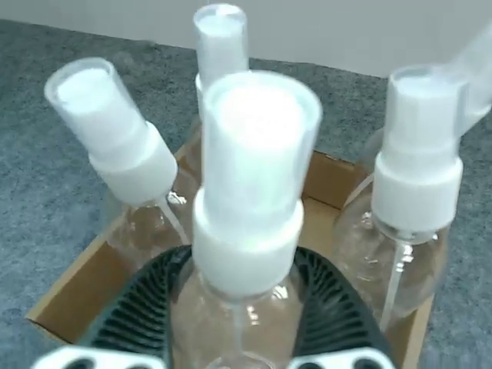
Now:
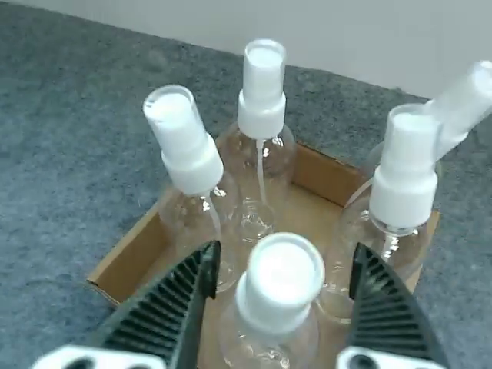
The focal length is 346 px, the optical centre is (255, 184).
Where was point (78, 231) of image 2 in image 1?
[32, 255]
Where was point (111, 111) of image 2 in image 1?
hidden
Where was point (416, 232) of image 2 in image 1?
[436, 238]
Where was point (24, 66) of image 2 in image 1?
out of view
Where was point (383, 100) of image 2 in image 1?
[375, 90]
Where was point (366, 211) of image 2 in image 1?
[367, 212]
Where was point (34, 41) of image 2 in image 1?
out of view
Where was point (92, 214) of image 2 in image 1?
[49, 235]
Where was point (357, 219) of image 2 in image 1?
[357, 224]
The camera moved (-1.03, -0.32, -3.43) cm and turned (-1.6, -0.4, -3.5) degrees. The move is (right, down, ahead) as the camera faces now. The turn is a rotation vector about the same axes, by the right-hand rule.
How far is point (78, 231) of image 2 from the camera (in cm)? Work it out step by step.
Same point in image 1: (32, 255)
Lens distortion: small
Corrected for the turn = (32, 255) rotated by (1.6, 0.4, 3.5) degrees = (33, 231)
Disparity in x = 33 − 78 = -45 px
Pixels from centre = 33 − 255 = -222 px
Depth = (focal length × move right − pixels from centre × move ahead) / disparity = (346 × (-1.03) − (-222) × (-3.43)) / (-45) = (-356.38 − 761.46) / (-45) = -1117.84 / (-45) = 24.8 cm
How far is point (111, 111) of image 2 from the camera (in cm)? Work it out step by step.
Same point in image 1: hidden, so can't triangulate
Depth ≈ 32.3 cm
